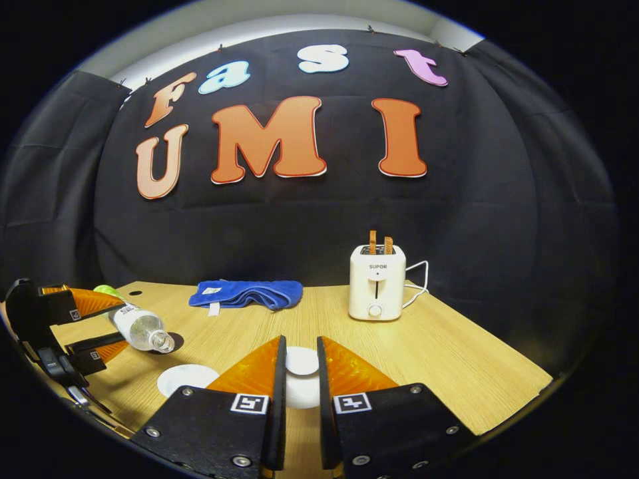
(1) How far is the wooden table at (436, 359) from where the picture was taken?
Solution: Estimated at 29.3 cm.
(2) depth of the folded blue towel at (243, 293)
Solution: It's 60.4 cm away.
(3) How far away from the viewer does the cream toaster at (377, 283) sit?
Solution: 45.9 cm, roughly.
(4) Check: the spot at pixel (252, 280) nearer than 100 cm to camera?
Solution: Yep
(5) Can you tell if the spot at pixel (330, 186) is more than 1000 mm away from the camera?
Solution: Nope
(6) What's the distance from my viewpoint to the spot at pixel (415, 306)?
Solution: Around 55.5 cm.
